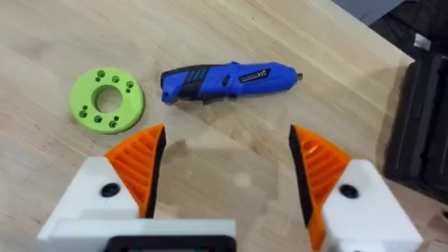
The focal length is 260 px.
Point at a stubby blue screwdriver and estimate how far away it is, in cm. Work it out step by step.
Pixel: (206, 83)
Edges: (230, 63), (233, 97)
Apparent span = sqrt((233 - 230)**2 + (97 - 63)**2) = 34 px
Actual span ~ 4.9 cm
Depth = focal length * actual span / apparent span = 260 * 4.9 / 34 = 37.5 cm
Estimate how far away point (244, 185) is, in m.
0.386
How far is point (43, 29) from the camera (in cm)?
34.8
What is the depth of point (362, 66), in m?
0.468
